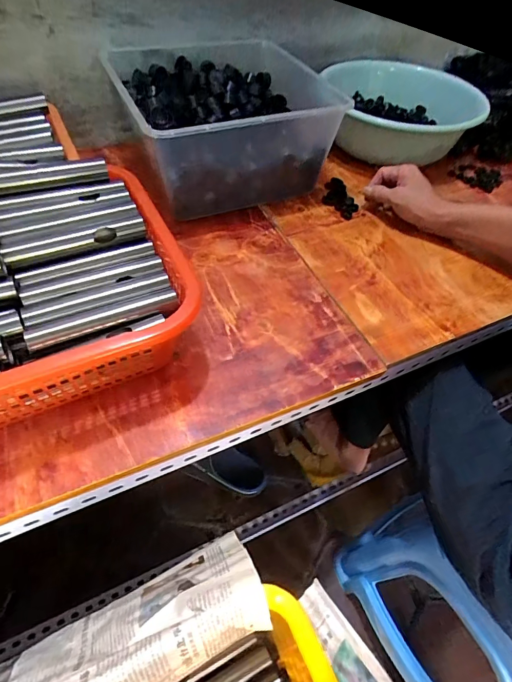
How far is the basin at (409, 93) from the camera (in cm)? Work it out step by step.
Edges: (321, 73), (489, 111)
Actual size ~ 31.9 cm
Apparent size = sqrt((489 - 321)**2 + (111 - 73)**2) = 172 px
Focal length ~ 390 px
Distance from the camera = focal length * actual size / apparent size = 390 * 31.9 / 172 = 72.3 cm
